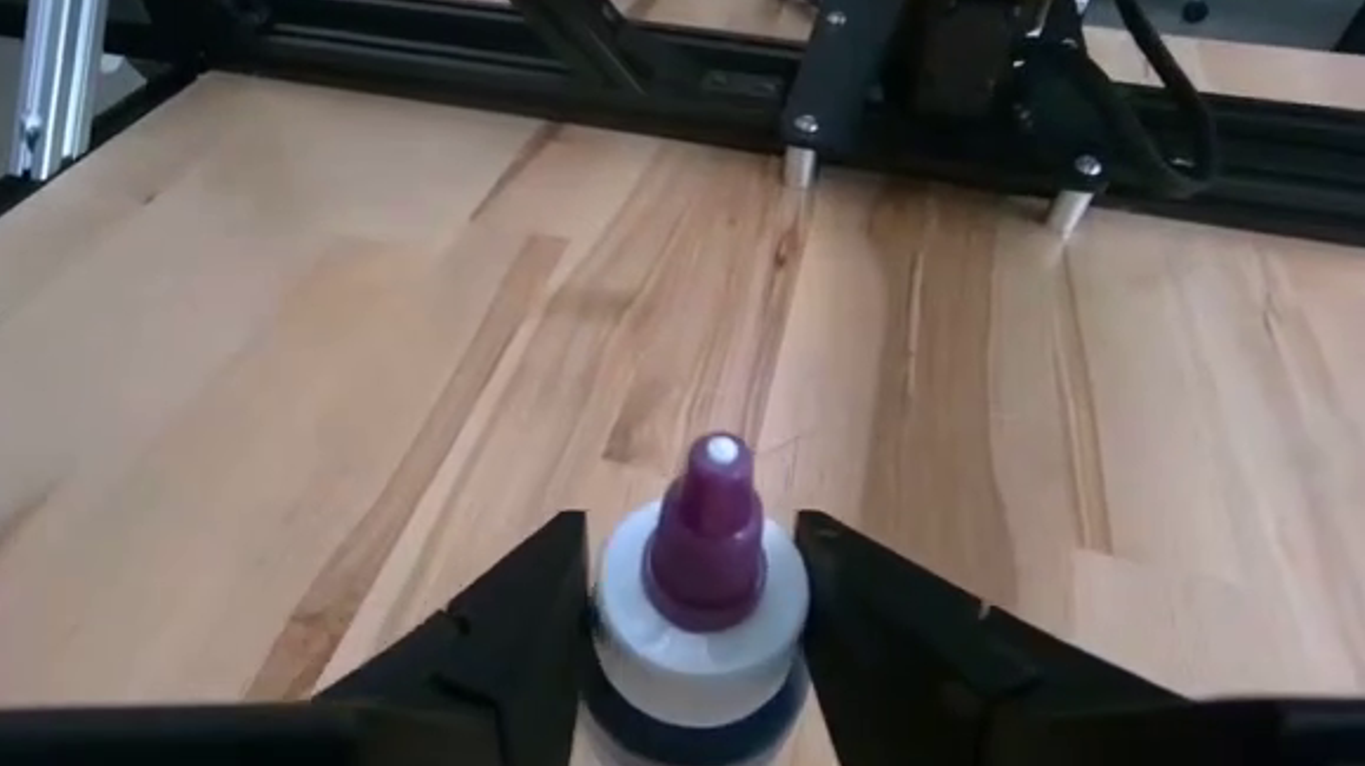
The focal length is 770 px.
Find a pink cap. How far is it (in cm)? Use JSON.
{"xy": [703, 557], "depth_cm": 8.4}
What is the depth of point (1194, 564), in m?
0.20
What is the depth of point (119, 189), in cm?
31.7
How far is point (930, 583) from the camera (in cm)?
8.0
